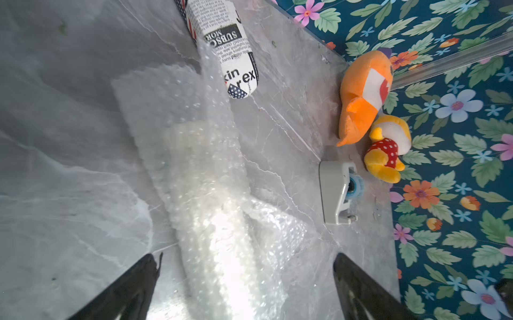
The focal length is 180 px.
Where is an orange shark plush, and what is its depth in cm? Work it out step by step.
Position in the image: (366, 84)
Endpoints: (343, 144), (380, 48)
Span in the image = √((380 − 343)² + (144 − 48)²) = 103 px
Actual span ≈ 21.5 cm
Distance = focal length × actual span / span in the image = 180 × 21.5 / 103 = 37.6 cm
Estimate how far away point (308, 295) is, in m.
0.31
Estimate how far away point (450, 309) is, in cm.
52.4
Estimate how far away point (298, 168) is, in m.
0.32
